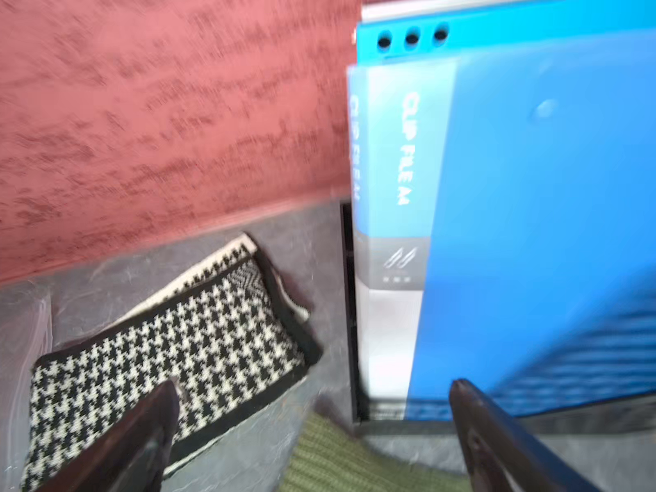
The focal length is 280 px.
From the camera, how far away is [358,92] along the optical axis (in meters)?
0.13

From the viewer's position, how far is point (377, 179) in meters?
0.15

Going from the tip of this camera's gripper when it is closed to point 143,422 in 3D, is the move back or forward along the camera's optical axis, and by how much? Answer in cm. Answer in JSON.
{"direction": "back", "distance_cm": 2.0}

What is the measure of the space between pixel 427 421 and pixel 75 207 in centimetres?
59.0

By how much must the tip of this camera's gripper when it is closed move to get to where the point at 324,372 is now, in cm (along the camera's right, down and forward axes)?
(0.0, 10.2, 26.1)

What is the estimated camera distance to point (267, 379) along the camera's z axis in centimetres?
34.0

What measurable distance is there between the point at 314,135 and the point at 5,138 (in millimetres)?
425

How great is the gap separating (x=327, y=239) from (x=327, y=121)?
0.18 meters

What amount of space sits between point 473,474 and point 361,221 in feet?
0.38

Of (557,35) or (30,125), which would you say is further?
(30,125)

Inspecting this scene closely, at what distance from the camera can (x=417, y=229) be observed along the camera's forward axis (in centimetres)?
16.2

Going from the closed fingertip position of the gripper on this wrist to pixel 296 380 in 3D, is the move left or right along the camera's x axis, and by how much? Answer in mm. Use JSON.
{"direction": "left", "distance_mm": 34}

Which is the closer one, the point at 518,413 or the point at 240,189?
the point at 518,413

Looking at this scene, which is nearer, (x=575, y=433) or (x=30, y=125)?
(x=575, y=433)

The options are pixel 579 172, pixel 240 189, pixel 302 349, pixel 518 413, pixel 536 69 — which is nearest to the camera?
pixel 536 69

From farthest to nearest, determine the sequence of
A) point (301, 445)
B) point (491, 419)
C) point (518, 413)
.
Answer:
point (301, 445) > point (518, 413) > point (491, 419)

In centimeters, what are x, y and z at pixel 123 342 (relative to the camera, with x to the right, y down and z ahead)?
(-29.1, 12.8, 37.6)

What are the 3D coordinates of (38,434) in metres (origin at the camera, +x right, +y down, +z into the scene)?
(-0.358, 0.217, 0.321)

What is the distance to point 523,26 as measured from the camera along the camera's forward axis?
120 millimetres

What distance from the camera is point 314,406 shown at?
0.34m

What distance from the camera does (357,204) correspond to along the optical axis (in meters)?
0.16

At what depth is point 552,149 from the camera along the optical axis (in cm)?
13.5

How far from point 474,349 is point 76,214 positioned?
607 mm

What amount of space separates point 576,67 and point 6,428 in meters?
0.65

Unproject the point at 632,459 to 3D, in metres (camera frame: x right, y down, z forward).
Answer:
(0.288, 0.189, 0.283)

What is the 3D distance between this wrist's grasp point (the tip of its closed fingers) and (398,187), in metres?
0.10

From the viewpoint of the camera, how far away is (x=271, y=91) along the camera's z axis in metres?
0.38
